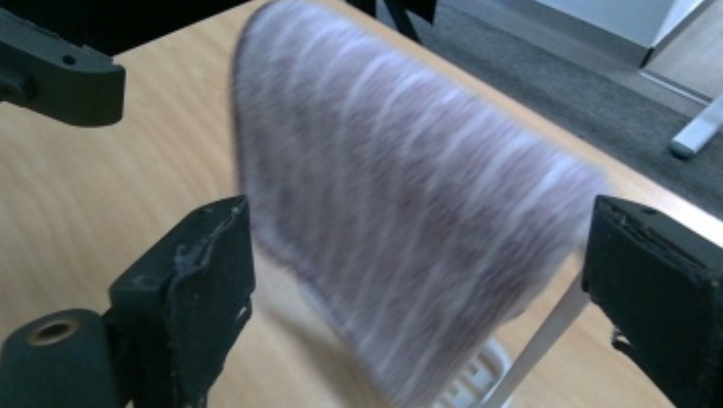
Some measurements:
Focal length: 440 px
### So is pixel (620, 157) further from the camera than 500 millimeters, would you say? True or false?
True

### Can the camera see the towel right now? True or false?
True

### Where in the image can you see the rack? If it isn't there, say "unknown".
(480, 386)

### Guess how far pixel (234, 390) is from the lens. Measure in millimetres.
271 millimeters

